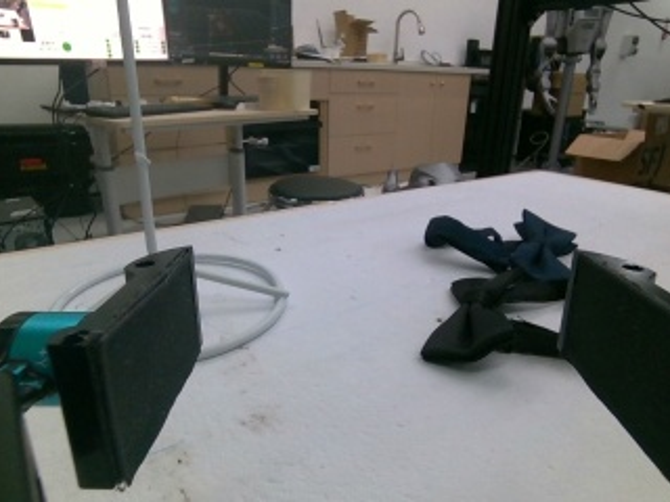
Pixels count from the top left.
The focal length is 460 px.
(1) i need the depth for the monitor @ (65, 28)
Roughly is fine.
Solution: 5ft.
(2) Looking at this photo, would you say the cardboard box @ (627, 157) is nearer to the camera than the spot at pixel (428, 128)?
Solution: Yes.
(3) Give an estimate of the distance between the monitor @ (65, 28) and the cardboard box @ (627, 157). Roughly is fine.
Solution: 7ft.
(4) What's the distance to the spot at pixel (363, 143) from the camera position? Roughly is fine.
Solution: 10ft.
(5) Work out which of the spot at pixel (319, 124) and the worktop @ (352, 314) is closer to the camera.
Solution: The worktop @ (352, 314).
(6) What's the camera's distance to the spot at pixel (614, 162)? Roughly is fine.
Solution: 7ft.
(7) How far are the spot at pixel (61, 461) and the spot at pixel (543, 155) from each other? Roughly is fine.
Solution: 13ft.
